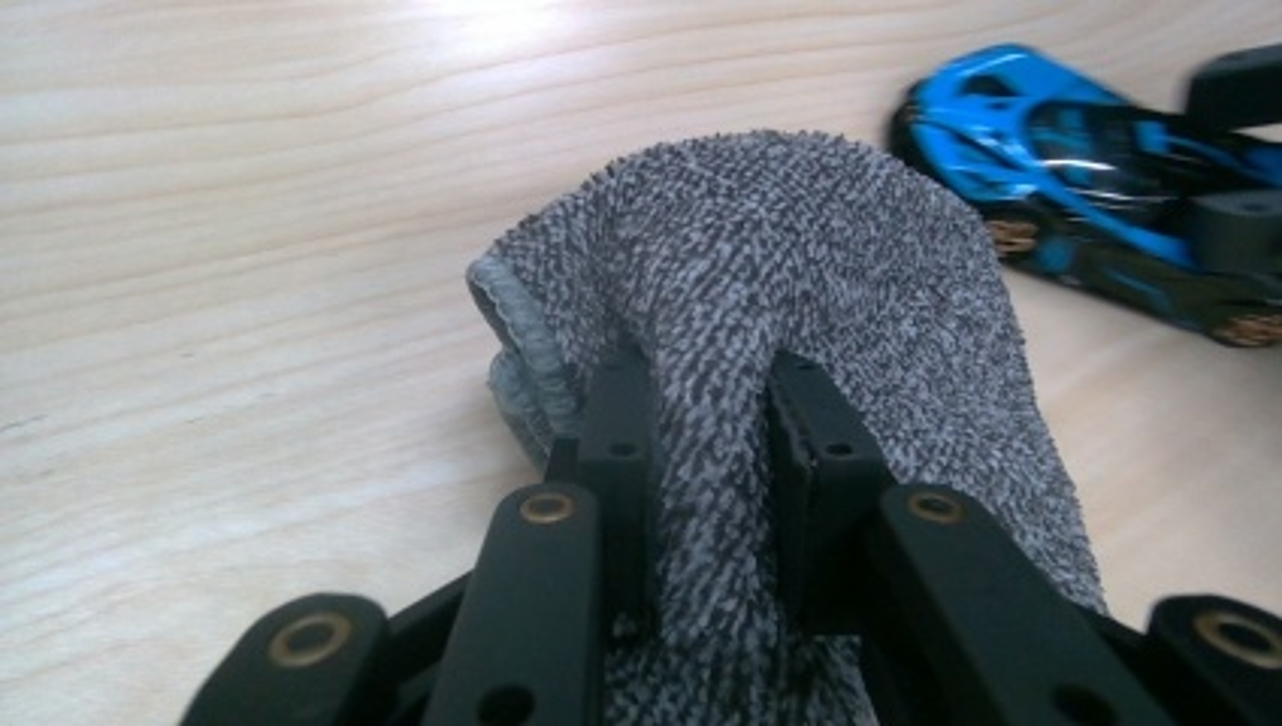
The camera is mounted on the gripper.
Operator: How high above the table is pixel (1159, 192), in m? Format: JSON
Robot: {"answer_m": 0.030}
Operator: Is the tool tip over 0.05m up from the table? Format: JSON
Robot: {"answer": false}
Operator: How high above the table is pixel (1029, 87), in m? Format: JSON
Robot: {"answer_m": 0.023}
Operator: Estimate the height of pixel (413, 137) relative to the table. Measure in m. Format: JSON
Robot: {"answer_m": 0.000}
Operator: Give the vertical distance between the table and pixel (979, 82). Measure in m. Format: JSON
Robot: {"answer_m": 0.020}
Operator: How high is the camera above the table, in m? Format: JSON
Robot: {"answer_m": 0.139}
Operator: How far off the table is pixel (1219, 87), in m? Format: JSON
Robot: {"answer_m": 0.046}
